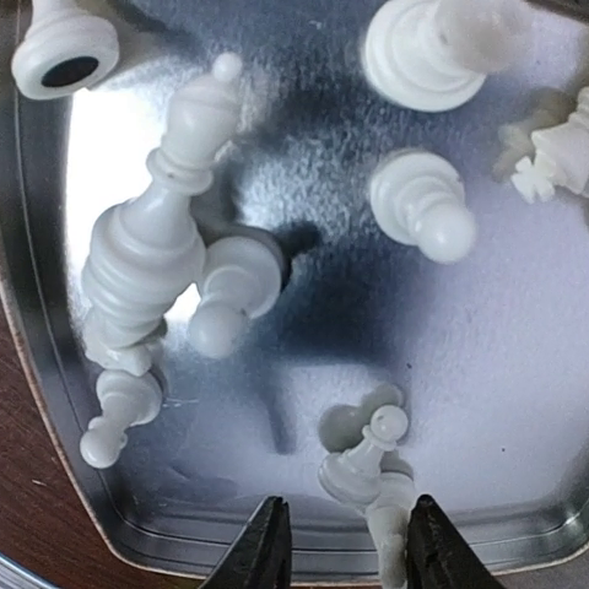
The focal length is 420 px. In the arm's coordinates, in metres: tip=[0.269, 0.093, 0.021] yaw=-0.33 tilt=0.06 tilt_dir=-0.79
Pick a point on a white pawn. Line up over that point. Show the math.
White pawn: at (446, 227)
Spot straight below the gripper: (346, 500)
Offset right in the picture ≈ 0.013 m
Offset up in the picture ≈ 0.074 m
Picture right, in the arm's axes = (cos(yaw), sin(yaw)) = (cos(-0.33), sin(-0.33)) = (0.946, -0.324)
Picture up, in the arm's axes = (-sin(yaw), cos(yaw)) = (0.324, 0.946)
Move = offset right × picture right + offset up × picture up = 0.013 × (0.946, -0.324) + 0.074 × (0.324, 0.946) = (0.036, 0.066) m
Goal = tip + move = (0.269, 0.093) + (0.036, 0.066) = (0.305, 0.159) m
Distance to move = √(0.036² + 0.066²) = 0.075 m
Already lined up (within 0.02 m)? 0.075 ≥ 0.02, so no
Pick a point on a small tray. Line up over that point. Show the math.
Small tray: at (549, 356)
Spot straight below the gripper: (346, 500)
Offset right in the picture ≈ 0.049 m
Offset up in the picture ≈ 0.036 m
Picture right, in the arm's axes = (cos(yaw), sin(yaw)) = (cos(-0.33), sin(-0.33)) = (0.946, -0.324)
Picture up, in the arm's axes = (-sin(yaw), cos(yaw)) = (0.324, 0.946)
Move = offset right × picture right + offset up × picture up = 0.049 × (0.946, -0.324) + 0.036 × (0.324, 0.946) = (0.058, 0.018) m
Goal = tip + move = (0.269, 0.093) + (0.058, 0.018) = (0.327, 0.111) m
Distance to move = √(0.058² + 0.018²) = 0.061 m
Already lined up (within 0.02 m)? 0.061 ≥ 0.02, so no
